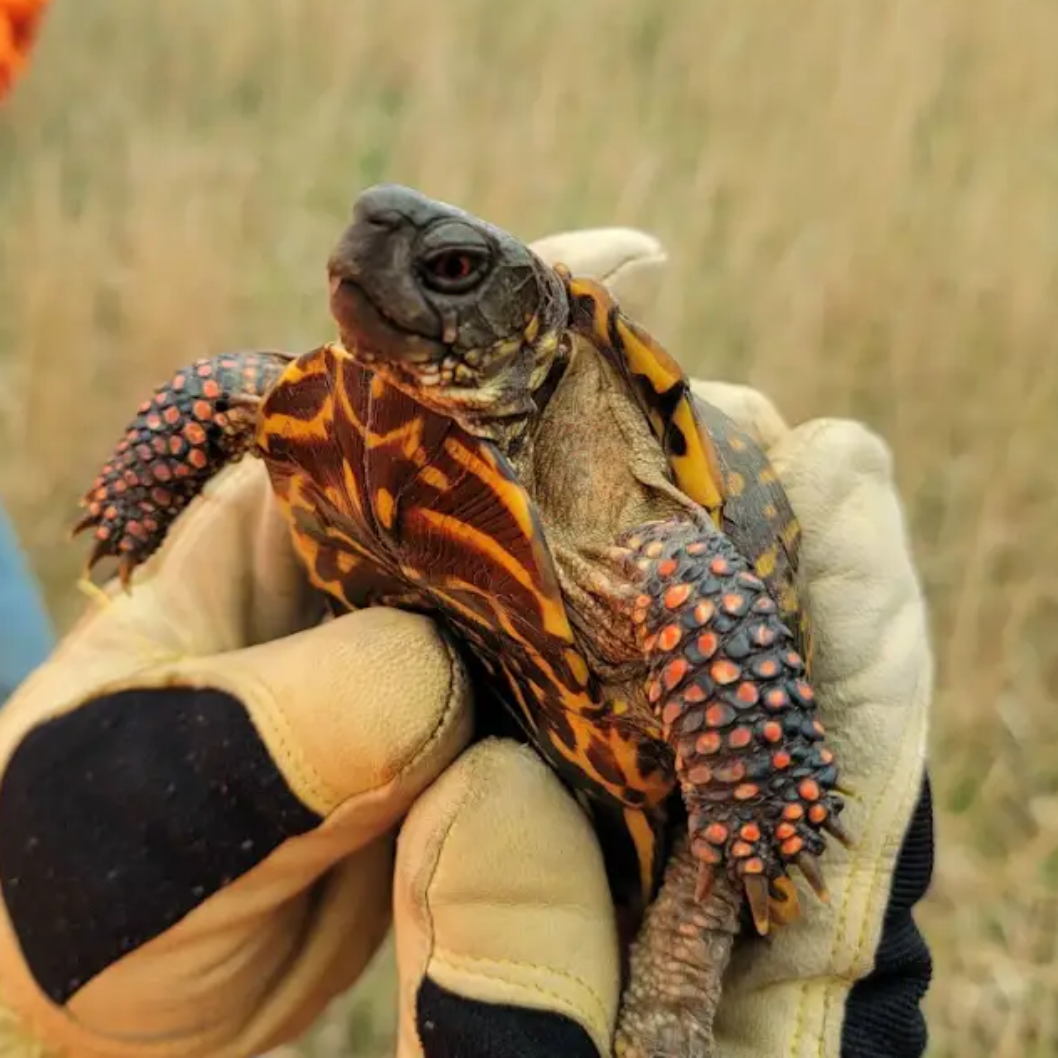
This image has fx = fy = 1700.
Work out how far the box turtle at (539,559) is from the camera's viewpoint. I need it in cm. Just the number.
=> 18.9
